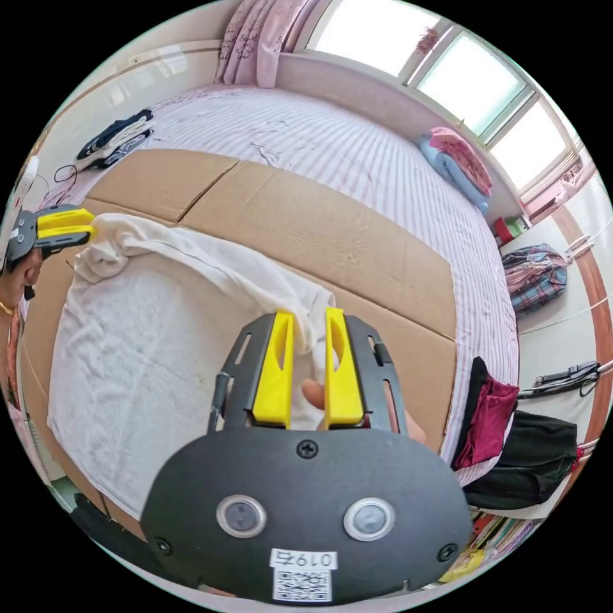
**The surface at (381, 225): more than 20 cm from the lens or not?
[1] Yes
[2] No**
1

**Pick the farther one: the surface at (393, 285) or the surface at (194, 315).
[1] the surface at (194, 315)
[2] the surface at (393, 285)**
2

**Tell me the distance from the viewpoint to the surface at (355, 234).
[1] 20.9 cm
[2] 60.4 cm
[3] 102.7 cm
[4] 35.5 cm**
4

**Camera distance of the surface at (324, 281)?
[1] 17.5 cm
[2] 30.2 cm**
2

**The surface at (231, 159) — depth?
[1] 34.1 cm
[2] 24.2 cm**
1

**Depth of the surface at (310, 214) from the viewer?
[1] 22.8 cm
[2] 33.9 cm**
2

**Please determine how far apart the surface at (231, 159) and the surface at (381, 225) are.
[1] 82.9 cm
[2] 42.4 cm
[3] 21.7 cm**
2

